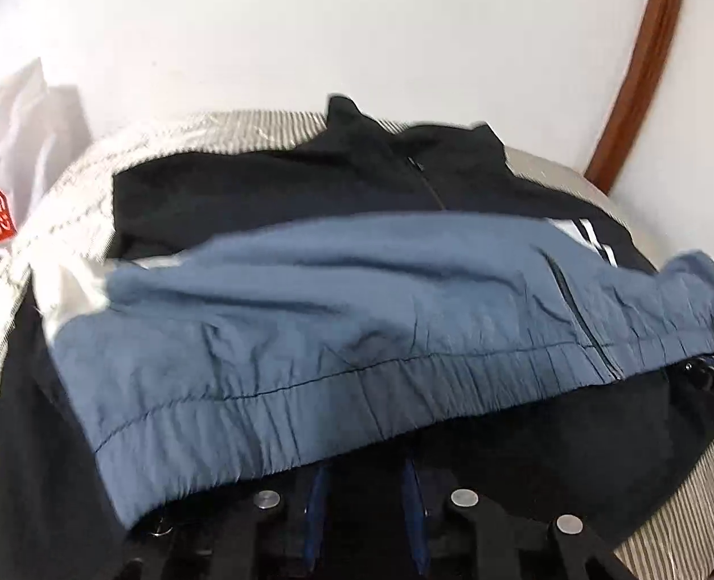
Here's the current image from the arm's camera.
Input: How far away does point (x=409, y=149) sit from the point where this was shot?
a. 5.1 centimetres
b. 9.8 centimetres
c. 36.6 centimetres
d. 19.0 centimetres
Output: c
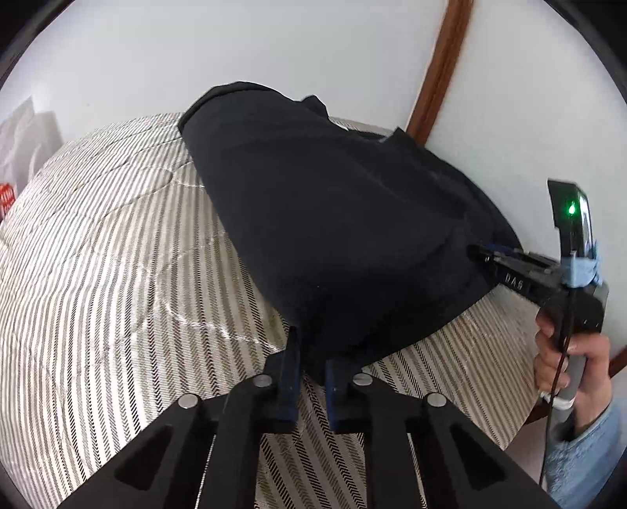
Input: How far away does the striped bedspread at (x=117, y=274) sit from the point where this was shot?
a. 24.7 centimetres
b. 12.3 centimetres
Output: b
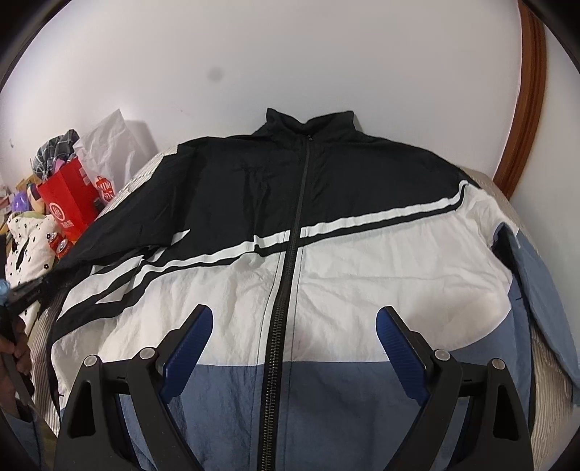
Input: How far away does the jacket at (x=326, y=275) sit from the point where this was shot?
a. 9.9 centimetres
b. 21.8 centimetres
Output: b
